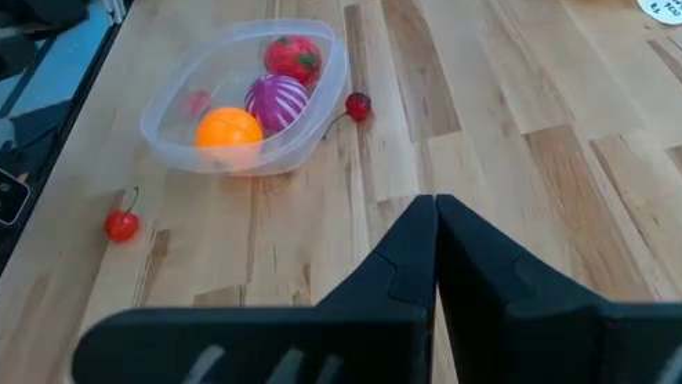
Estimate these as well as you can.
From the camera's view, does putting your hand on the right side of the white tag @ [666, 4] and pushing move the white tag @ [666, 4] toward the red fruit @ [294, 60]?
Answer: yes
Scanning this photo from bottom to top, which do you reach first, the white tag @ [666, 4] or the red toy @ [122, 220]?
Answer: the red toy
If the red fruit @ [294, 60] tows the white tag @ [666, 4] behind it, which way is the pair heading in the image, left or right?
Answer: left
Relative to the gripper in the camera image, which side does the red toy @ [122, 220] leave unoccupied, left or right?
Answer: right
